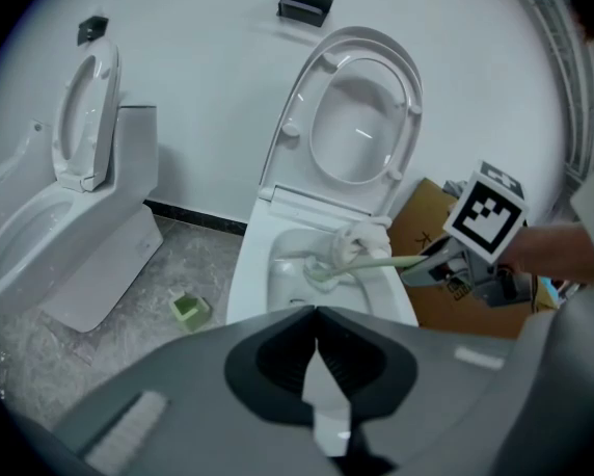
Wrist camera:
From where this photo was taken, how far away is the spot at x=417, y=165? approximately 59.7cm
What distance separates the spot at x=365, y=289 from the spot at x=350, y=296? approximately 6.1cm
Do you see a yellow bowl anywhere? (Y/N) N
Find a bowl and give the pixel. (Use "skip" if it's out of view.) x=289, y=276
